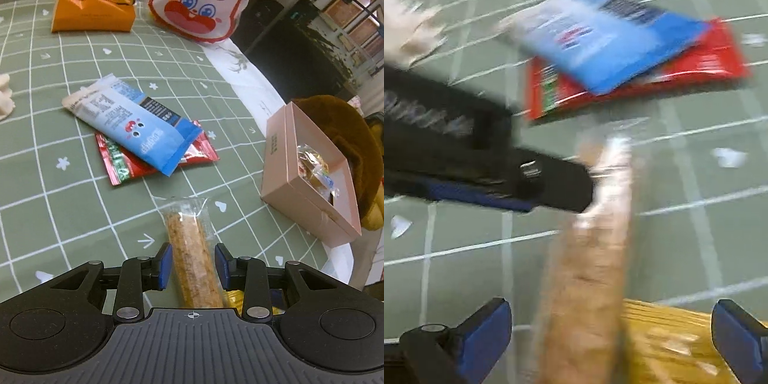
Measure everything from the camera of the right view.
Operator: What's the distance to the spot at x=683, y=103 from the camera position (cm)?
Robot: Its depth is about 25.1 cm.
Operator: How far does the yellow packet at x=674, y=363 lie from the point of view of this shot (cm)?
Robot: That's 14.9 cm.
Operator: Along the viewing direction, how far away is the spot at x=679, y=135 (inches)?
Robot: 9.4 in.
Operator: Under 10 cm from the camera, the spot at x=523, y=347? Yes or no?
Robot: no
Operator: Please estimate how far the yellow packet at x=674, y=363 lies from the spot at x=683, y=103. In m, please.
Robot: Around 0.158 m.
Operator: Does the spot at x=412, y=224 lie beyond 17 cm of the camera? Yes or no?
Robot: yes
